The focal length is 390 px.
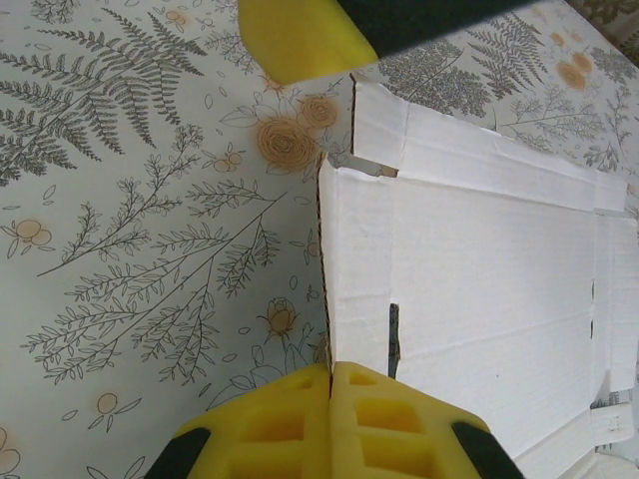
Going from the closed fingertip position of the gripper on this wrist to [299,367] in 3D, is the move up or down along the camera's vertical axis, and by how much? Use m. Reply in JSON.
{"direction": "down", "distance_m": 0.035}

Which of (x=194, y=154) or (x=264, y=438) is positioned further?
(x=194, y=154)

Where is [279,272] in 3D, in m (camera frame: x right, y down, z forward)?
(-0.026, 0.019, 0.227)

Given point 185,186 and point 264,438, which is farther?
point 185,186

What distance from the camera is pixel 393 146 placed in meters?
0.128

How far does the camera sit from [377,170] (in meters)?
0.130

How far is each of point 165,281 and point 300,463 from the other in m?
0.168

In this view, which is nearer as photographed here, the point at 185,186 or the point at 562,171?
the point at 562,171

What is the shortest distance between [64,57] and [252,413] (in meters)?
0.260

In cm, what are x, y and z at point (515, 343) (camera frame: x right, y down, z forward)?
(9.4, 5.1, 18.9)

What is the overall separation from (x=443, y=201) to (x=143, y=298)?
15.3 cm

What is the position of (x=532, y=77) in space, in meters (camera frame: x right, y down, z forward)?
(0.220, -0.171, 0.404)

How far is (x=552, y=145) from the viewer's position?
14.53 inches

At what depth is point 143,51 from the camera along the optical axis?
10.02 inches

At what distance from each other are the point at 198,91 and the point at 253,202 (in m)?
0.087

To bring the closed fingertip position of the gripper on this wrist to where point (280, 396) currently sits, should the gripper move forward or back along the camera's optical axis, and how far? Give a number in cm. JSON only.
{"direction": "back", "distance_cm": 1.9}

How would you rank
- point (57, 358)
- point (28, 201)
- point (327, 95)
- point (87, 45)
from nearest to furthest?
point (57, 358) < point (28, 201) < point (87, 45) < point (327, 95)

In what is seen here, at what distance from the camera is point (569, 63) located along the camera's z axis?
0.442 m

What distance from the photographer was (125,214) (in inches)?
8.28

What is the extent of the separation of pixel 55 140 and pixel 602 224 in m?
0.331

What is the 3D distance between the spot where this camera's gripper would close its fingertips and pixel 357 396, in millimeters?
21

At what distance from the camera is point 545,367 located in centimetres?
21.0

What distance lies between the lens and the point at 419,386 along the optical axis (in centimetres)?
14.6

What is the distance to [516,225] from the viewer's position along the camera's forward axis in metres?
0.185

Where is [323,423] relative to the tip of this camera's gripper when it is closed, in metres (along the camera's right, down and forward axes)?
(-0.002, -0.003, -0.028)

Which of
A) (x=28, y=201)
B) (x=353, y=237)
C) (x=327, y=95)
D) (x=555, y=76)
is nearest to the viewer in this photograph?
(x=353, y=237)

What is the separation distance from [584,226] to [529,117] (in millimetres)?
186
